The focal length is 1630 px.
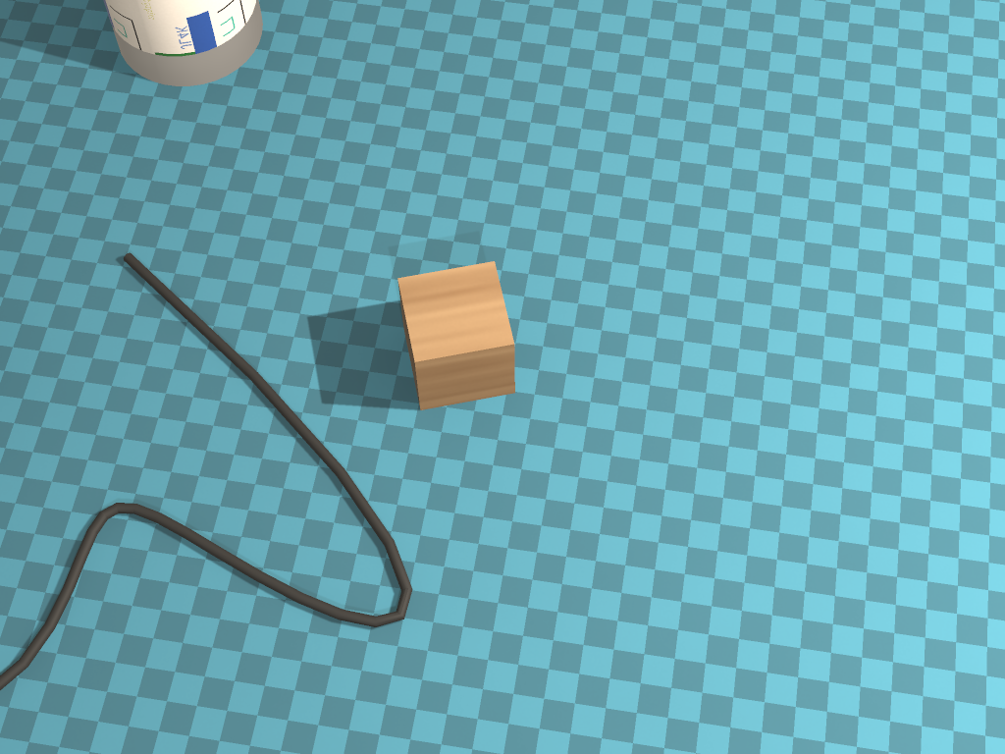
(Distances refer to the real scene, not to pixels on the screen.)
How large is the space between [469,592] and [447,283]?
0.088 meters

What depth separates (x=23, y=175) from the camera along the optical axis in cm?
52.1

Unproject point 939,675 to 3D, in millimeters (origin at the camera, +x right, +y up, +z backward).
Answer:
(117, -80, -436)

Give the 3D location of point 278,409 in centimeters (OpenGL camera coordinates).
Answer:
(-6.5, -1.0, -47.6)

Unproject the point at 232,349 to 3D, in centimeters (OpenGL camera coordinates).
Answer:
(-8.0, 0.8, -48.6)

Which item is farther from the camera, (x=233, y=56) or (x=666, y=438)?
(x=233, y=56)

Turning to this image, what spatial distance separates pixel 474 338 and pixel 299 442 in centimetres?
6.1

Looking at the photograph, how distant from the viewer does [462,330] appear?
1.503ft

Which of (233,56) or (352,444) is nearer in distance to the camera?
(352,444)

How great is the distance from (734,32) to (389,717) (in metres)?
0.258

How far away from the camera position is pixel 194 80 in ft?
1.761

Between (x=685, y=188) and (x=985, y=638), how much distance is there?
0.167m

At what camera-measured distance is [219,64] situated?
1.753 feet

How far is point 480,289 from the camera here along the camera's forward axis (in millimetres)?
465

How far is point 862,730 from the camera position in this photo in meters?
0.429

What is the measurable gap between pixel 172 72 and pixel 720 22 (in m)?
0.183

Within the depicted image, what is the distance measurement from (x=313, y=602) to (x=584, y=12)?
228 mm

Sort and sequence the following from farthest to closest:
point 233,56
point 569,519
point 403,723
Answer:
point 233,56 → point 569,519 → point 403,723

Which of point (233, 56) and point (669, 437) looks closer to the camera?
point (669, 437)

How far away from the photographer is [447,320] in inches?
18.10

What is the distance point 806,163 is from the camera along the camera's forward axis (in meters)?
0.520

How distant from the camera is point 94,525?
458mm

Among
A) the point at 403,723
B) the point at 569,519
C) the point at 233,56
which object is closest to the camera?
the point at 403,723
